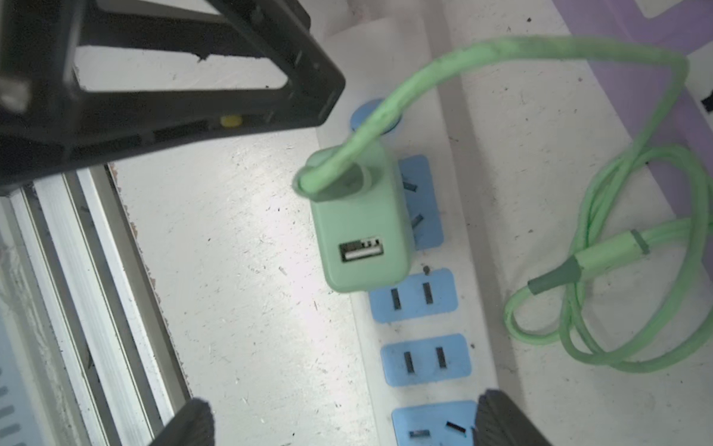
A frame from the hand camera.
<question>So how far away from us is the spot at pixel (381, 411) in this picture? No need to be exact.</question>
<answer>About 16 cm</answer>
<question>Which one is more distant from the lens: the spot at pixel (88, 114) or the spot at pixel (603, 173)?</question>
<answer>The spot at pixel (603, 173)</answer>
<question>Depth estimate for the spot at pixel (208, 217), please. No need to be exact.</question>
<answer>About 20 cm</answer>
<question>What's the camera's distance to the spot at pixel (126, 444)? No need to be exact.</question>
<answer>About 21 cm</answer>
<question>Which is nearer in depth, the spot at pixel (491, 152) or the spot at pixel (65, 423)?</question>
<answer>The spot at pixel (491, 152)</answer>
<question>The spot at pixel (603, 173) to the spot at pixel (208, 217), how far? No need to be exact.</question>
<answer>About 18 cm</answer>
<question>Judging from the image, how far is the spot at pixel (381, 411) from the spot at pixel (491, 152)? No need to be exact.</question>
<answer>About 11 cm</answer>
